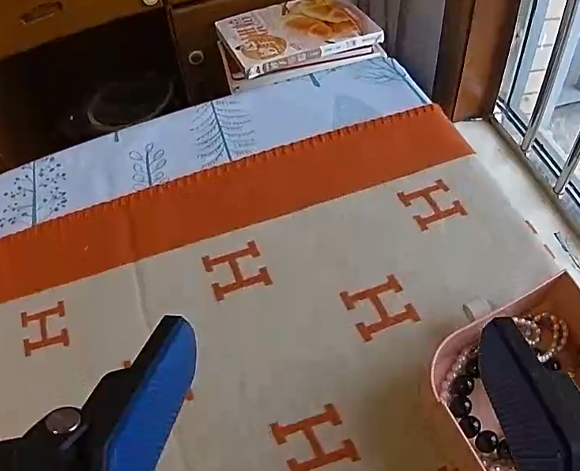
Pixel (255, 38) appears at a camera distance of 755 mm.
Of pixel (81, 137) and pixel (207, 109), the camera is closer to pixel (207, 109).
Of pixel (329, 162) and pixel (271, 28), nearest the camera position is pixel (329, 162).
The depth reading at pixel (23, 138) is 1128 mm.
